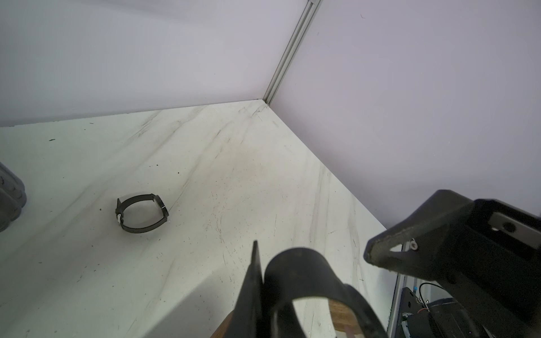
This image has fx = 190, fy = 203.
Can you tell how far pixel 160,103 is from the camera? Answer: roughly 505 millimeters
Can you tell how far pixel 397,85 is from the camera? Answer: roughly 563 millimeters
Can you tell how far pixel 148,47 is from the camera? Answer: roughly 403 millimeters
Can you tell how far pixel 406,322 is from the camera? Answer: roughly 416 millimeters
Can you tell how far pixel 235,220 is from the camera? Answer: roughly 404 millimeters
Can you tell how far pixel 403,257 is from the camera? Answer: roughly 141 millimeters
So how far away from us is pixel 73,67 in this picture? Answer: roughly 343 millimeters
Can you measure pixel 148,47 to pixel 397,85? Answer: roughly 658 millimeters
